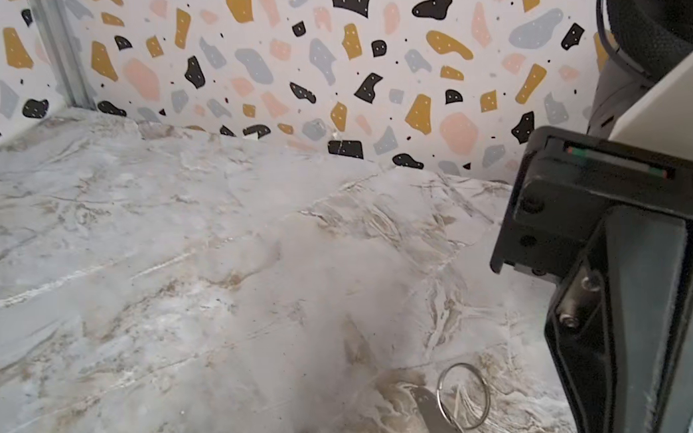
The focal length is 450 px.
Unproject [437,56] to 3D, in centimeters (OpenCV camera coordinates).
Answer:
(12.8, -20.1, 64.3)

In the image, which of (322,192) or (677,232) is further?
(322,192)

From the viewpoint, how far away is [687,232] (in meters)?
0.129

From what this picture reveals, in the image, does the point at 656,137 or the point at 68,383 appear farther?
the point at 68,383

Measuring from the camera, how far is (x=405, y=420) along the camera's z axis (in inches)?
13.32

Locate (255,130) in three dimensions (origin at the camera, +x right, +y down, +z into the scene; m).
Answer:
(-0.144, -0.123, 0.753)

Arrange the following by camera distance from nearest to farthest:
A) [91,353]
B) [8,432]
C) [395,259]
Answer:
[8,432]
[91,353]
[395,259]

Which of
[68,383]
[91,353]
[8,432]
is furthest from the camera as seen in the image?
[91,353]

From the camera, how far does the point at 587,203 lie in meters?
0.136

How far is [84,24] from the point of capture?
0.720 metres

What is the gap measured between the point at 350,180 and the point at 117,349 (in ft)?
1.126

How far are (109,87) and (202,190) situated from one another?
1.060 feet

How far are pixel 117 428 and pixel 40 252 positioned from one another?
228mm

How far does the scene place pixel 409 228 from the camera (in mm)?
541

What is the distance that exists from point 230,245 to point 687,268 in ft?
1.414

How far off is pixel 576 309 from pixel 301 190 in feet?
1.512

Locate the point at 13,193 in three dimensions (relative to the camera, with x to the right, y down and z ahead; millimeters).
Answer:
(-379, -20, 539)

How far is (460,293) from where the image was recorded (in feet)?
1.498

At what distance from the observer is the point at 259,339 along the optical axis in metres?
0.393

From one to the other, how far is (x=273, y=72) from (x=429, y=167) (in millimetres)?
274

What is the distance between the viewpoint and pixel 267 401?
345 mm

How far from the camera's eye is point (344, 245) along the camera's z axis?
1.657 feet

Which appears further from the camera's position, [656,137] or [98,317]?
[98,317]
